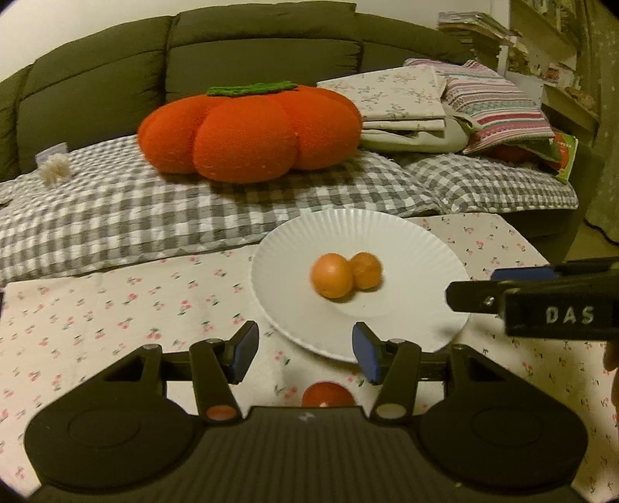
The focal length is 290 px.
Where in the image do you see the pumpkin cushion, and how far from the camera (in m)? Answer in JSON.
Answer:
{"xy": [248, 132], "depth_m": 0.304}

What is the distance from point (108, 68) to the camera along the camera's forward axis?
1.821 ft

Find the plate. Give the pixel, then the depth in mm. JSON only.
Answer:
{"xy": [418, 248], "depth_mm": 310}

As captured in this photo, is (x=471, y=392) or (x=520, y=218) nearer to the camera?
(x=471, y=392)

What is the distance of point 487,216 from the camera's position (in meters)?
0.401

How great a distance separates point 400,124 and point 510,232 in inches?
11.82

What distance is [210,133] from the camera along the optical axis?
0.975ft

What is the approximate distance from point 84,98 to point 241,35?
503 mm

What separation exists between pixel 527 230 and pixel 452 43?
808mm

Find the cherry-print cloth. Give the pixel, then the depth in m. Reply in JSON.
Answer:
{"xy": [116, 306], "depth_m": 0.263}

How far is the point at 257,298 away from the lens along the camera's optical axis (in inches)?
9.17

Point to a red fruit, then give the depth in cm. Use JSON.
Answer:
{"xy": [328, 394], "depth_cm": 18.1}

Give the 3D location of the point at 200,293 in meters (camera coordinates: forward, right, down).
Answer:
(0.283, -0.109, 0.034)

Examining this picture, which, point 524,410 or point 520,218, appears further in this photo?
point 520,218

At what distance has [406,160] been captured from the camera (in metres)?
0.568

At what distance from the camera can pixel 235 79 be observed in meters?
0.677

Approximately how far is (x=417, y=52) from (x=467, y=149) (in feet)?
1.728

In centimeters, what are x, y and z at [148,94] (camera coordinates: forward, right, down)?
(62.9, -44.6, -47.0)

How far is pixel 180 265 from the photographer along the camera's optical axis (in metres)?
0.317

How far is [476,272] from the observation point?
1.050ft

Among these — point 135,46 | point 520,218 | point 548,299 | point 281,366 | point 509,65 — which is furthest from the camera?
point 509,65
